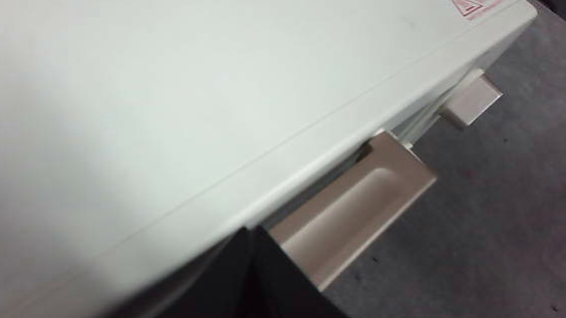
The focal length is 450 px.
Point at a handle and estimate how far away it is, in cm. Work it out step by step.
Pixel: (356, 211)
Opposite edges: (329, 183), (379, 234)
Size in the image = sqrt((379 - 329)^2 + (234 - 183)^2) = 71 px
True size ≈ 2.2 cm
Depth = focal length * true size / size in the image = 450 * 2.2 / 71 = 13.9 cm
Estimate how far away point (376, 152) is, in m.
0.165
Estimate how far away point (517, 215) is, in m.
0.444
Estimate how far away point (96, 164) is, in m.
0.122
